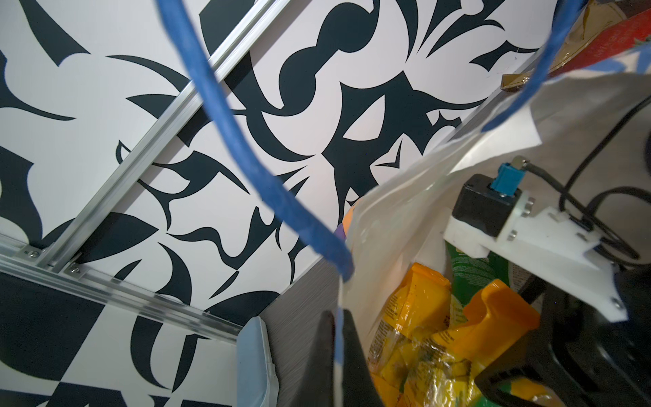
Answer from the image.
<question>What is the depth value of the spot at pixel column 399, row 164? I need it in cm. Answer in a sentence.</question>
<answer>The estimated depth of the spot at pixel column 399, row 164 from the camera is 54.4 cm.</answer>
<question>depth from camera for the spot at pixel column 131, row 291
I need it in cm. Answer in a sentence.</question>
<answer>The spot at pixel column 131, row 291 is at a depth of 44.9 cm.</answer>
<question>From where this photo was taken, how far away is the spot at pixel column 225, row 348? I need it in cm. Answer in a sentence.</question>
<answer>The estimated depth of the spot at pixel column 225, row 348 from the camera is 54.8 cm.</answer>
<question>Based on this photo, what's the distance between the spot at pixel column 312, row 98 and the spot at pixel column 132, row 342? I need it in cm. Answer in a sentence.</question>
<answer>The 3D distance between the spot at pixel column 312, row 98 and the spot at pixel column 132, row 342 comes to 54.0 cm.</answer>
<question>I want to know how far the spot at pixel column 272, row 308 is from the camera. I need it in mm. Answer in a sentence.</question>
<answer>The spot at pixel column 272, row 308 lies at roughly 572 mm from the camera.</answer>
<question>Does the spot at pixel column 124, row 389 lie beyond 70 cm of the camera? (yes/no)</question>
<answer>No.</answer>
